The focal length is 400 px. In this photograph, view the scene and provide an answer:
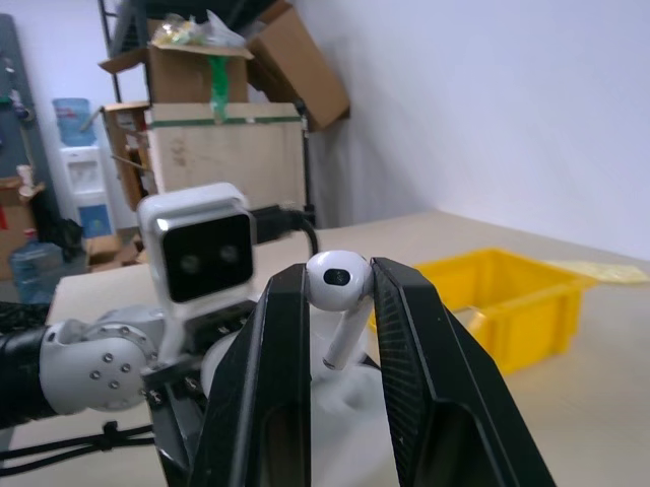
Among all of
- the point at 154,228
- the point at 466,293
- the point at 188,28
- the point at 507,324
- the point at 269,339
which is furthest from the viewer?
the point at 188,28

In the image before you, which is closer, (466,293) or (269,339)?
(269,339)

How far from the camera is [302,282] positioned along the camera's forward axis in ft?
0.28

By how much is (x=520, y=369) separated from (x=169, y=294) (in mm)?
344

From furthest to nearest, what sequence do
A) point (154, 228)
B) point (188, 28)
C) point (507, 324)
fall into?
point (188, 28)
point (507, 324)
point (154, 228)

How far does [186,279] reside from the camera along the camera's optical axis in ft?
0.56

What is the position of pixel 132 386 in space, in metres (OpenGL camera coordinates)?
(-0.107, -0.082, -0.227)

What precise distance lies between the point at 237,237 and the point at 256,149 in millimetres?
828

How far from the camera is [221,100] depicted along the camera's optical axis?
2.971ft

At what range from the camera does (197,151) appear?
916mm

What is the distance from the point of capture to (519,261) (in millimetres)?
455

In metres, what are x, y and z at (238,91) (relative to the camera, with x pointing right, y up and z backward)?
(-0.188, 0.351, -0.924)

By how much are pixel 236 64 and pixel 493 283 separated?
74.1 centimetres

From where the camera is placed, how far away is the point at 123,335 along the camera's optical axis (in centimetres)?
23.2

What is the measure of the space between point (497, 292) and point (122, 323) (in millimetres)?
411

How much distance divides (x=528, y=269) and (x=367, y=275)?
0.41 meters

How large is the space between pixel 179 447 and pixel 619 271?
2.079 feet

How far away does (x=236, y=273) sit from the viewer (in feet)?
0.60

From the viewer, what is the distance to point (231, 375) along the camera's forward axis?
2.53 inches

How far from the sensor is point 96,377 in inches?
8.82

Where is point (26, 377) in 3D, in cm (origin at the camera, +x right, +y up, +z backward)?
(-16.1, -7.4, -21.8)

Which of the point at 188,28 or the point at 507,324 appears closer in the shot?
the point at 507,324

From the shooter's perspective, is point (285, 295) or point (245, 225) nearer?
point (285, 295)
